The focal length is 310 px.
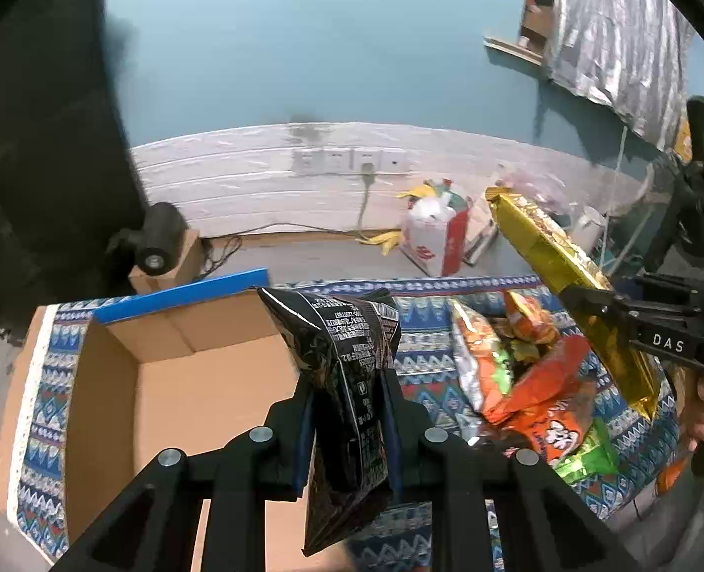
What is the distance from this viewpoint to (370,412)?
0.10 metres

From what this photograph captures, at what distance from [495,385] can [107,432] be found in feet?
1.39

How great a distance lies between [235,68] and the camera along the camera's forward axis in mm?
590

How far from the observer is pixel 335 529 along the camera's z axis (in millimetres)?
88

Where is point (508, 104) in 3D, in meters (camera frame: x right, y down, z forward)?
(0.480, -0.559, 0.721)

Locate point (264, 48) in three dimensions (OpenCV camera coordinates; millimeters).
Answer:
(-210, -591, 565)

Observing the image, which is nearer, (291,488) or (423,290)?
(291,488)

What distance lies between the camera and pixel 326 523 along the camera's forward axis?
0.09m

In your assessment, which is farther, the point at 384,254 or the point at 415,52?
the point at 384,254

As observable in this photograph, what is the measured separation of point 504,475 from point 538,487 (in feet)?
0.04

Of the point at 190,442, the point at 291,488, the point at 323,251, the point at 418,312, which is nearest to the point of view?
the point at 291,488

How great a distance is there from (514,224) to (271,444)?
22.8cm

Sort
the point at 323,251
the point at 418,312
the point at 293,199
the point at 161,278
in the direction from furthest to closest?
1. the point at 323,251
2. the point at 293,199
3. the point at 161,278
4. the point at 418,312

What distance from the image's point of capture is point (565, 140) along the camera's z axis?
0.81 m

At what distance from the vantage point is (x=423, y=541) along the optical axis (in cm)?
21.0

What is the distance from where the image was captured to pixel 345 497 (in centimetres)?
8.9

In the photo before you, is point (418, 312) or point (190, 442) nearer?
point (190, 442)

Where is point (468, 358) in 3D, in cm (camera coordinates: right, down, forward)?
(13.5, 8.3, 33.0)

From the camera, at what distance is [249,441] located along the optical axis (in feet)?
0.23

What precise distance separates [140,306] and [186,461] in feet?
0.93

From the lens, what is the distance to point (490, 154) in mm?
857

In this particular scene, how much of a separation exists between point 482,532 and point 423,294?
381 mm

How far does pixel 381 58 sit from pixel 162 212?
0.77 m
